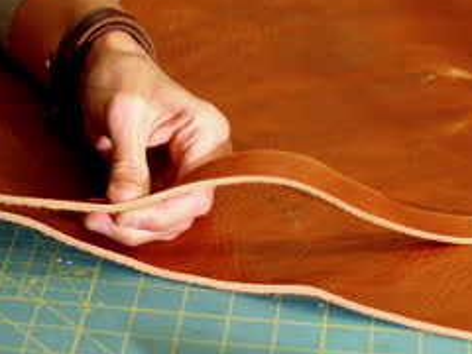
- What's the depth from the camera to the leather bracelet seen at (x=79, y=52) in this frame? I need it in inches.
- Around 32 inches.
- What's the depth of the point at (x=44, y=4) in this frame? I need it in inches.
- Around 34 inches.
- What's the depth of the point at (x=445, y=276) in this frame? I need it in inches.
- Around 29 inches.
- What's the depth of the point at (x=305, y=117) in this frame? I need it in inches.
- Around 33 inches.
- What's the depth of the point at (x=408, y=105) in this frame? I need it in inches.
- Around 33 inches.
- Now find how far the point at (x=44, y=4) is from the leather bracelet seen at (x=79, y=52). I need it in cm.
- Around 7 centimetres.
